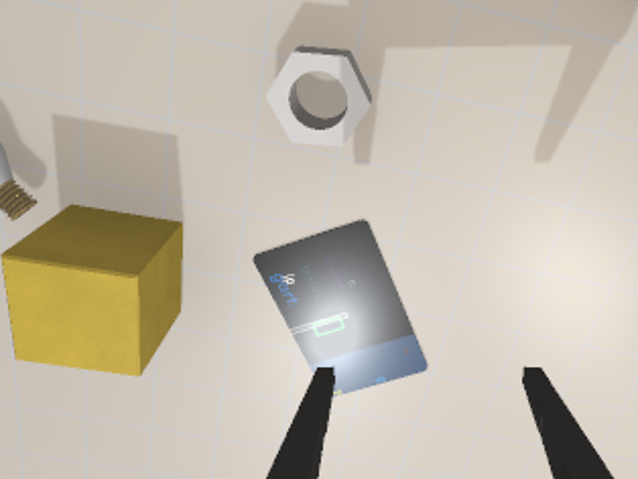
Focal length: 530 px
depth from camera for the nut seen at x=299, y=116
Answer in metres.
0.197 metres or so.
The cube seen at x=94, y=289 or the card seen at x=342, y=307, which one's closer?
The cube is closer to the camera.
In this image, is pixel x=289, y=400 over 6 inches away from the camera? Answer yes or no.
yes
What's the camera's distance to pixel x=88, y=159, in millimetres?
229 millimetres or so.
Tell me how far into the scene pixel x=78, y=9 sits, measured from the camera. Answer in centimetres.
The camera is 20.2 centimetres from pixel x=78, y=9.
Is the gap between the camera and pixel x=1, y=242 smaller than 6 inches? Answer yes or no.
no
